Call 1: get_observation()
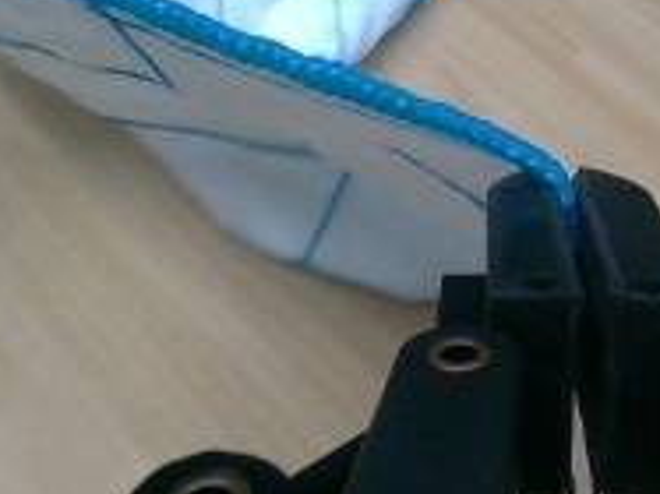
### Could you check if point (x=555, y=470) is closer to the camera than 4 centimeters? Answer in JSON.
{"answer": false}

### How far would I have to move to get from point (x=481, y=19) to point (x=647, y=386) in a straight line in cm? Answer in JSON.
{"answer_cm": 27.9}

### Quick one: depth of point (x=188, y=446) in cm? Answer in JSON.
{"answer_cm": 22.1}

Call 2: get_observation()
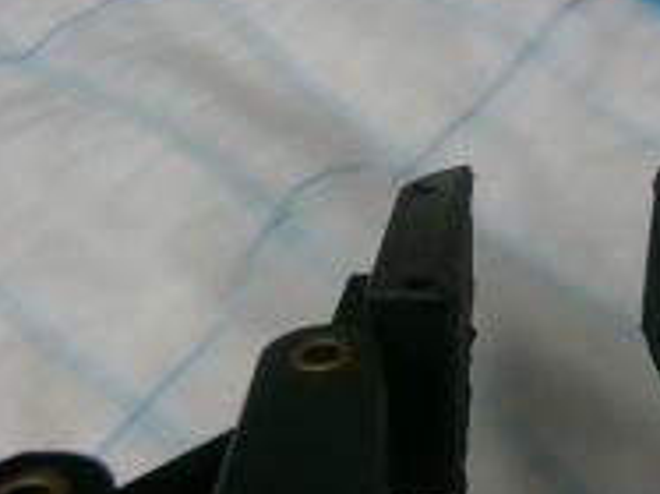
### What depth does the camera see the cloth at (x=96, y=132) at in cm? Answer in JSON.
{"answer_cm": 19.0}

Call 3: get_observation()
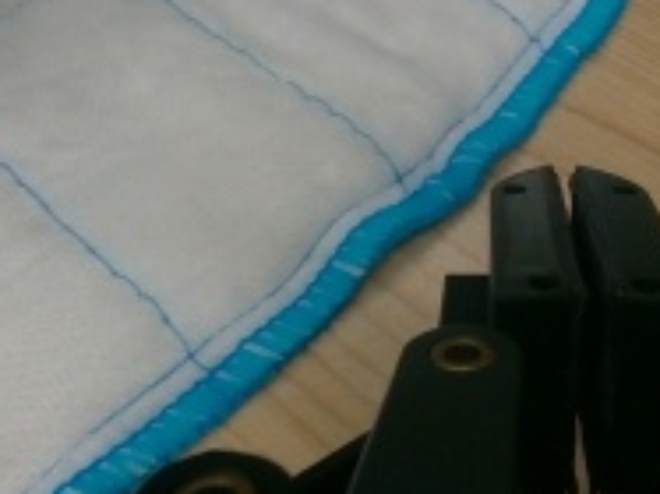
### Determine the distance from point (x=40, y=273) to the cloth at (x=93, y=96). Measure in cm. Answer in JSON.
{"answer_cm": 3.8}

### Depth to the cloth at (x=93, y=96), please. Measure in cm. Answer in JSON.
{"answer_cm": 15.8}

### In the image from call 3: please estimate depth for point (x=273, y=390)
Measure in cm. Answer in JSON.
{"answer_cm": 12.7}

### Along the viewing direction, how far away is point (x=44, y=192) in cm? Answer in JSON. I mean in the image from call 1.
{"answer_cm": 26.8}

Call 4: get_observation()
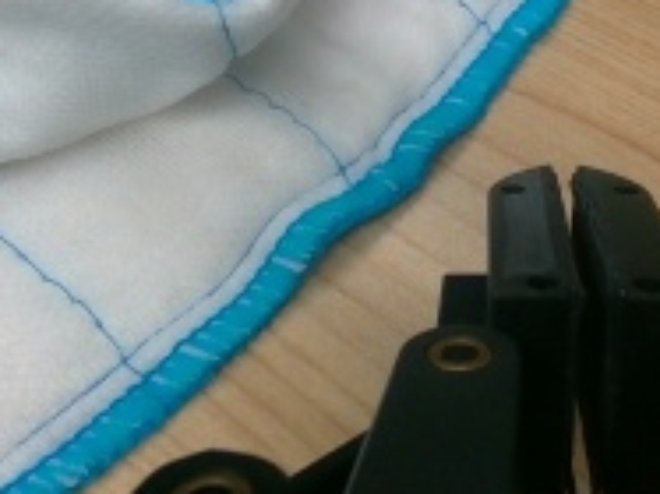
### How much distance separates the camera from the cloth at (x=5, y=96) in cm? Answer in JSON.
{"answer_cm": 13.8}

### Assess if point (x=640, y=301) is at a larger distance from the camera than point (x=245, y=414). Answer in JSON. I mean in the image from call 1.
{"answer": false}

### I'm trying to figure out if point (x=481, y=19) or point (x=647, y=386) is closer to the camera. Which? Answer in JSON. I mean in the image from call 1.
{"answer": "point (x=647, y=386)"}

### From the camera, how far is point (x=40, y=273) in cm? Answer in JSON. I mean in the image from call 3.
{"answer_cm": 14.2}

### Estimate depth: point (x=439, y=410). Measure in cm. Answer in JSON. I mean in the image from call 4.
{"answer_cm": 6.4}

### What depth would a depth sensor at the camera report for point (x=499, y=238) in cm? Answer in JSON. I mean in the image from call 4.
{"answer_cm": 8.5}

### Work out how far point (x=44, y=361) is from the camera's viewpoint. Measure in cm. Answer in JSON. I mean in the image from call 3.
{"answer_cm": 13.3}

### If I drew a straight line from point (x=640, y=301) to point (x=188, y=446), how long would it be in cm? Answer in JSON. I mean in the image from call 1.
{"answer_cm": 17.0}

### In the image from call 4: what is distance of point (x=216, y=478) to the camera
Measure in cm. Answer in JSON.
{"answer_cm": 6.4}

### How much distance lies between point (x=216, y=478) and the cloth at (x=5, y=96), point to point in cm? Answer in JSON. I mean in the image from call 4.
{"answer_cm": 9.7}

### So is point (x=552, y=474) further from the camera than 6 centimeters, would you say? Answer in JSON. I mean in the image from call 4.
{"answer": true}

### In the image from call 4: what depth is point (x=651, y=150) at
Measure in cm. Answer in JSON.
{"answer_cm": 13.1}

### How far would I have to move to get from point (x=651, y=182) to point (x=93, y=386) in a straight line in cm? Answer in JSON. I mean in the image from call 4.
{"answer_cm": 9.7}

